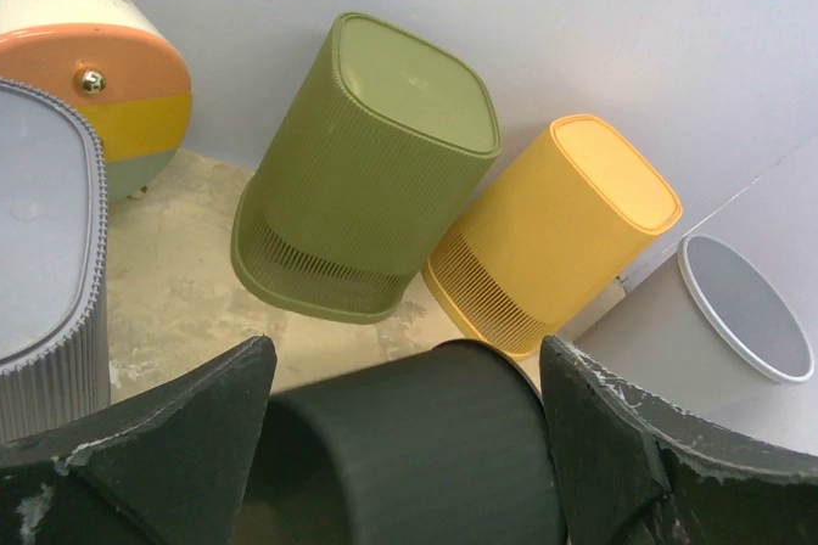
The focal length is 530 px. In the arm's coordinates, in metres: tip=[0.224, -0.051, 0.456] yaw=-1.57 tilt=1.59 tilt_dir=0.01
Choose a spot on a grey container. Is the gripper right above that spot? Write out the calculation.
Grey container: pixel (10, 353)
Going straight down, the gripper lands at: (265, 501)
Error right in the image ≈ -0.123 m
Error up in the image ≈ 0.041 m
Image right, in the arm's axes = (cos(yaw), sin(yaw)) = (cos(-1.57), sin(-1.57)) = (0.001, -1.000)
Image up, in the arm's axes = (-sin(yaw), cos(yaw)) = (1.000, 0.001)
Move = error right × image right + error up × image up = -0.123 × (0.001, -1.000) + 0.041 × (1.000, 0.001) = (0.041, 0.123) m
Goal = tip + move = (0.224, -0.051) + (0.041, 0.123) = (0.265, 0.072) m
Length of the move = √(0.041² + 0.123²) = 0.130 m
Lined up (within 0.02 m)? 0.130 ≥ 0.02, so no
